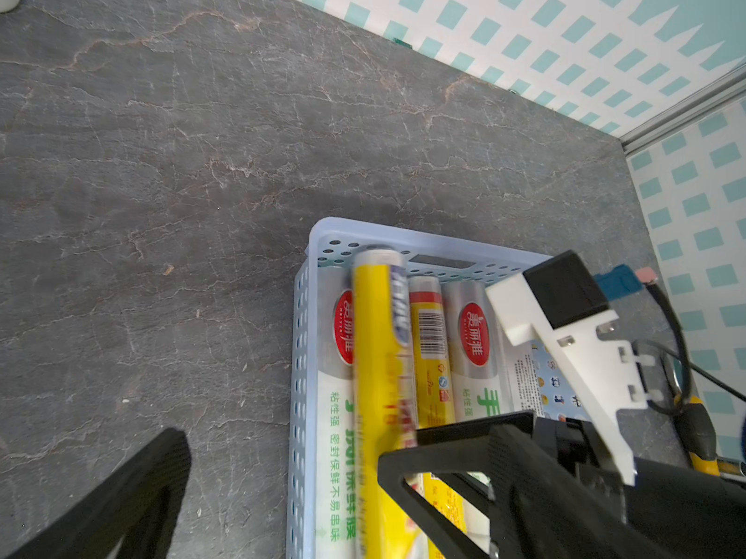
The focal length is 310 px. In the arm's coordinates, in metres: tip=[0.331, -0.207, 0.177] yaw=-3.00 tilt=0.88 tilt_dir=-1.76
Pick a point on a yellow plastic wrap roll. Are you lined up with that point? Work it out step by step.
Yellow plastic wrap roll: at (383, 362)
Going straight down, the gripper lands at: (253, 416)
Offset right in the picture ≈ 0.068 m
Offset up in the picture ≈ 0.033 m
Picture right, in the arm's axes = (cos(yaw), sin(yaw)) = (cos(-3.00), sin(-3.00)) = (-0.990, -0.141)
Picture up, in the arm's axes = (-sin(yaw), cos(yaw)) = (0.141, -0.990)
Move = offset right × picture right + offset up × picture up = 0.068 × (-0.990, -0.141) + 0.033 × (0.141, -0.990) = (-0.063, -0.042) m
New position = tip + move = (0.331, -0.207) + (-0.063, -0.042) = (0.268, -0.249) m
Distance to move = √((-0.063)² + (-0.042)²) = 0.076 m
Lined up (within 0.02 m)? 0.076 ≥ 0.02, so no
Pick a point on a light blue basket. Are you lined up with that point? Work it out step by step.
Light blue basket: at (449, 259)
Going straight down, the gripper lands at: (253, 416)
Offset right in the picture ≈ 0.144 m
Offset up in the picture ≈ 0.116 m
Picture right, in the arm's axes = (cos(yaw), sin(yaw)) = (cos(-3.00), sin(-3.00)) = (-0.990, -0.141)
Picture up, in the arm's axes = (-sin(yaw), cos(yaw)) = (0.141, -0.990)
Move = offset right × picture right + offset up × picture up = 0.144 × (-0.990, -0.141) + 0.116 × (0.141, -0.990) = (-0.126, -0.135) m
New position = tip + move = (0.331, -0.207) + (-0.126, -0.135) = (0.205, -0.342) m
Distance to move = √((-0.126)² + (-0.135)²) = 0.185 m
Lined up (within 0.02 m)? 0.185 ≥ 0.02, so no
